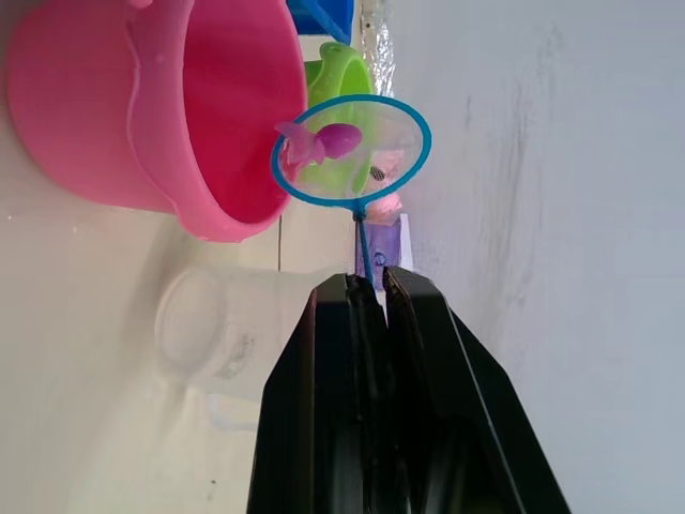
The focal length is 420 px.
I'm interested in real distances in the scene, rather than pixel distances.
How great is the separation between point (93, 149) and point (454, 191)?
643 mm

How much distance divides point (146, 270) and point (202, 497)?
152mm

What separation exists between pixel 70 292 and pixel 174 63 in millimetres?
113

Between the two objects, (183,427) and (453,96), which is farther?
(453,96)

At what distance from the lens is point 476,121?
0.691 m

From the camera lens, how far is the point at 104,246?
18.7 cm

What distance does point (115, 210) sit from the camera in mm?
191

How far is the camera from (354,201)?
17.9 centimetres

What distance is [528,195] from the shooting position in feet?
2.212

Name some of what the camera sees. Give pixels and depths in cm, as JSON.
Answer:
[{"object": "pink fish", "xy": [321, 140], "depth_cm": 18.6}]

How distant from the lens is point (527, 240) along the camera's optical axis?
0.683 meters

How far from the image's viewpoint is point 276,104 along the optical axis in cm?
20.1

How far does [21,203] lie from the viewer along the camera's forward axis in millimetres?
149

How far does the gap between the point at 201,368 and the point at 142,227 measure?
0.268 feet

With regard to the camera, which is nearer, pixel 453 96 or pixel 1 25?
pixel 1 25

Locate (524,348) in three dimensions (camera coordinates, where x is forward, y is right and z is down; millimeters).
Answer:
(702, 304, 162)

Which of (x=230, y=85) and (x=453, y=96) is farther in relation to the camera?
(x=453, y=96)

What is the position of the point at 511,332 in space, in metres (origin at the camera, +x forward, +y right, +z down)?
(0.710, 0.283, 0.136)
